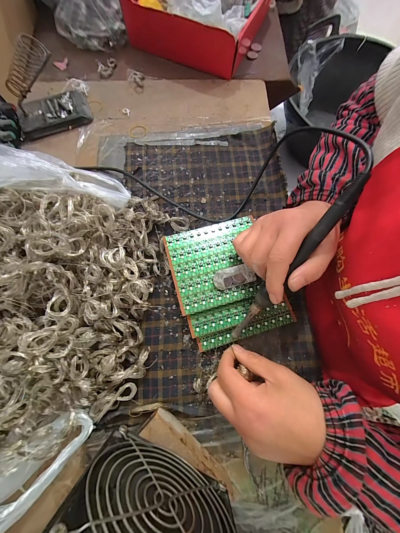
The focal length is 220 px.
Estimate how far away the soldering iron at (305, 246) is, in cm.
20.9
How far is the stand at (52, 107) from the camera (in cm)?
32.5
